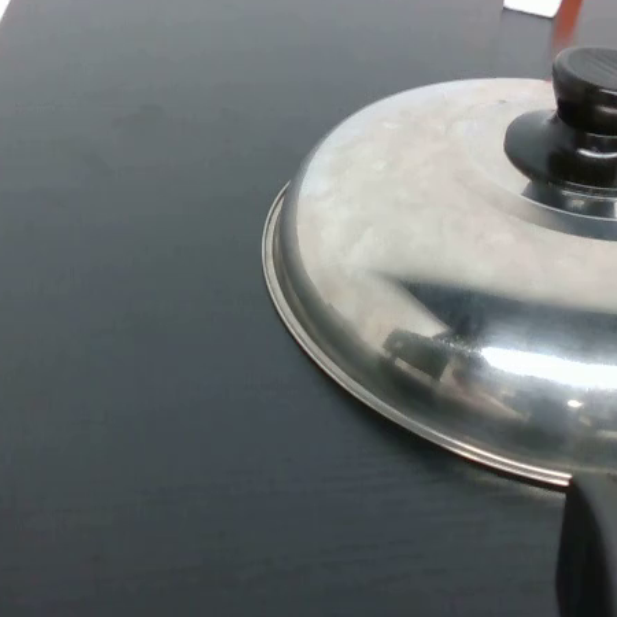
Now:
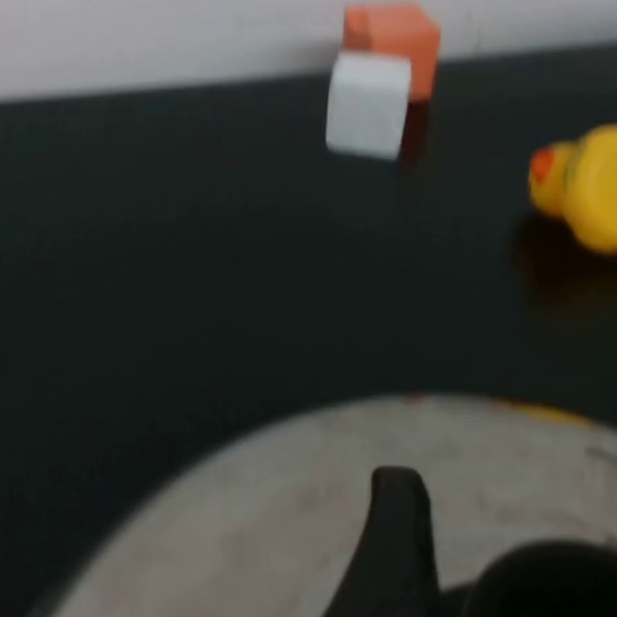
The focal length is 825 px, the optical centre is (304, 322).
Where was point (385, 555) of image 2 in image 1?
on the gripper
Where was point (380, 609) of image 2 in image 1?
on the gripper
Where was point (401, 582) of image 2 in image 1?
on the gripper
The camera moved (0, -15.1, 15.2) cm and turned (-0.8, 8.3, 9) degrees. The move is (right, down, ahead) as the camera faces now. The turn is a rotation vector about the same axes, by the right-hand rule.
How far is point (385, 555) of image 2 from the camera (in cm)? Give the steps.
Match in image 1: it moves with the camera, so can't triangulate
Depth ~ 8.6 cm
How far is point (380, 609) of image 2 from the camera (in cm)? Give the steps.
Match in image 1: it moves with the camera, so can't triangulate
Depth ~ 7.6 cm
